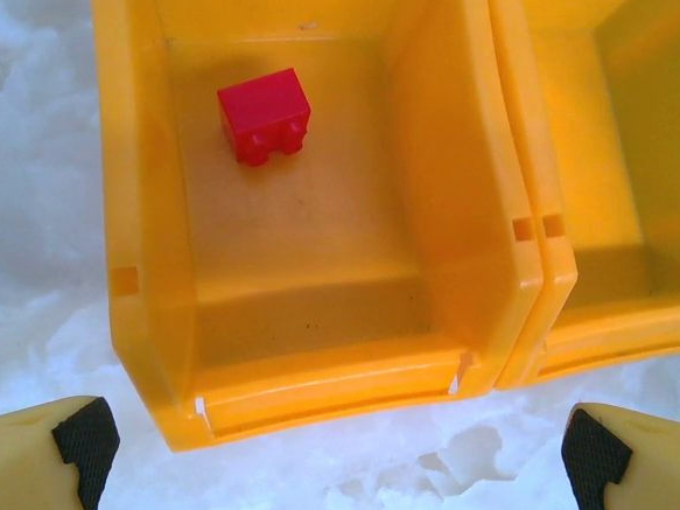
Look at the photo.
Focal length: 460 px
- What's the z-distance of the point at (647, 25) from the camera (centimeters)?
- ~21.2 centimeters.
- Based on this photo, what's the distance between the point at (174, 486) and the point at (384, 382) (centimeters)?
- ~9.7 centimeters.
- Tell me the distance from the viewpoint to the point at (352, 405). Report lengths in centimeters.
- ~16.8 centimeters.
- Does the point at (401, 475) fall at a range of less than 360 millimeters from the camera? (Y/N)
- Y.
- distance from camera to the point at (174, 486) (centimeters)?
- ~18.2 centimeters.
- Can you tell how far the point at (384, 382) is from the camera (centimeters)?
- ~16.4 centimeters.
